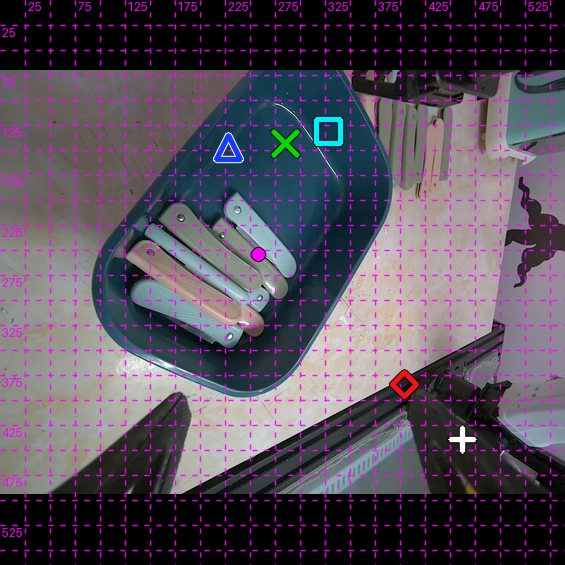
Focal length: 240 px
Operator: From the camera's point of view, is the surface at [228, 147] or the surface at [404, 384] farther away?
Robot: surface at [404, 384]
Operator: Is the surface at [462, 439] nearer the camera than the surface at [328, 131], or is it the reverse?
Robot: surface at [462, 439]
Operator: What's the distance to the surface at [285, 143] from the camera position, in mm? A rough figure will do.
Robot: 232
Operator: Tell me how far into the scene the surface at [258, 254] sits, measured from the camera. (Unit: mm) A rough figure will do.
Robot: 231
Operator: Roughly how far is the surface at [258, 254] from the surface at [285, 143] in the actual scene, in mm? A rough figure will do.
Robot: 107
